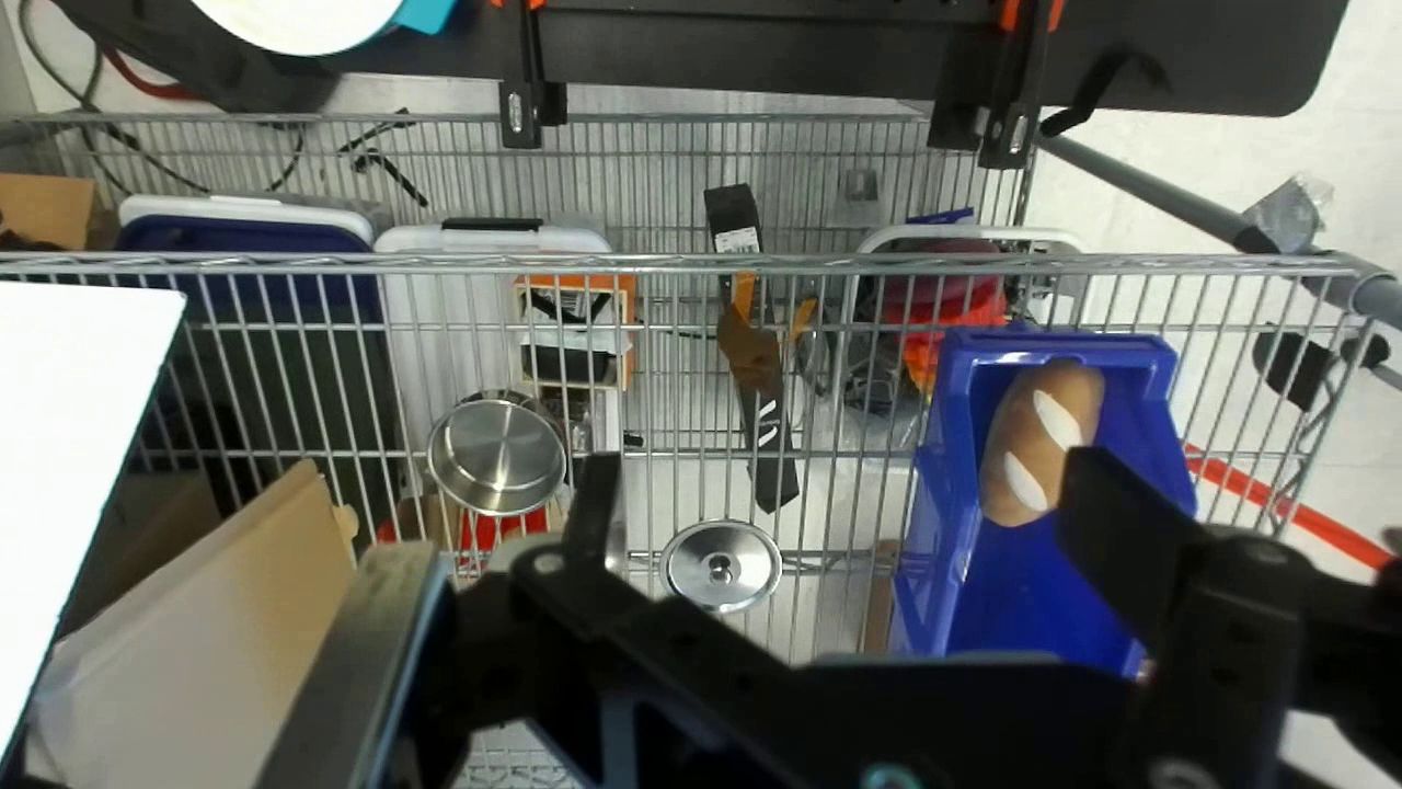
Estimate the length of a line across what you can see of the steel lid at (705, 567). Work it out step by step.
True size: about 9.2 cm
Edges: (662, 567), (780, 567)
Size in pixels = 780 - 662 = 118 px
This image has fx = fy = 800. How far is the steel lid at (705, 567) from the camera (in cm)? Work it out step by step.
Distance = focal length * true size / size in pixels = 800 * 9.2 / 118 = 62.4 cm
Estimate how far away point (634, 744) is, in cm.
9.8
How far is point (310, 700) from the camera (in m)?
0.090
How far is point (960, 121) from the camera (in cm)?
47.2
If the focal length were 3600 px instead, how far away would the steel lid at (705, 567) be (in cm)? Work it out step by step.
Distance = focal length * true size / size in pixels = 3600 * 9.2 / 118 = 280.7 cm
